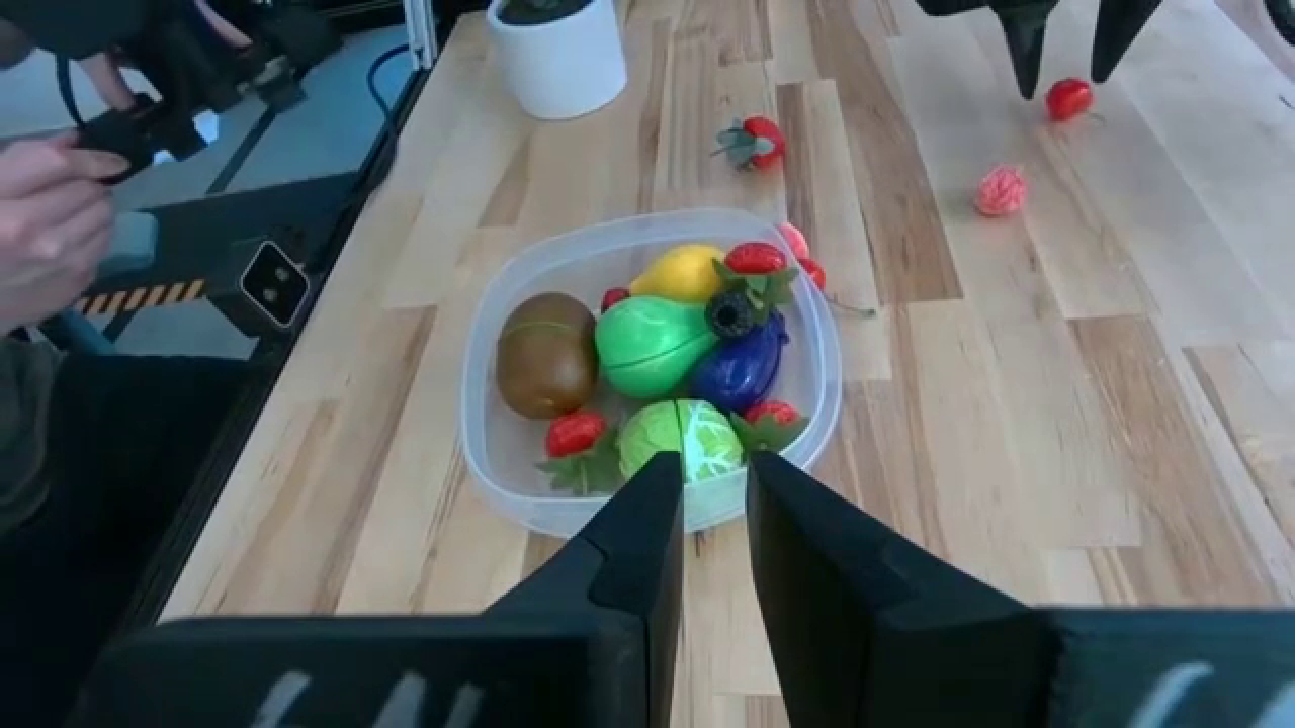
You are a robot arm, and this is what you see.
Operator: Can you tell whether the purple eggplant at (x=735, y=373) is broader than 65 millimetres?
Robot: No
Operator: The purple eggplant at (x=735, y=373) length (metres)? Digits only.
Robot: 0.045
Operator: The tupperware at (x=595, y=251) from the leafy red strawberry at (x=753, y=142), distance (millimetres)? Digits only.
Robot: 127
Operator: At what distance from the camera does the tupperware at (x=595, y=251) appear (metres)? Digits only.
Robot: 0.399
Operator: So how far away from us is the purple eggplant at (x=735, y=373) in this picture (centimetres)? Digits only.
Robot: 28.1
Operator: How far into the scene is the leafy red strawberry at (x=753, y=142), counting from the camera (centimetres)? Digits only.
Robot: 42.4
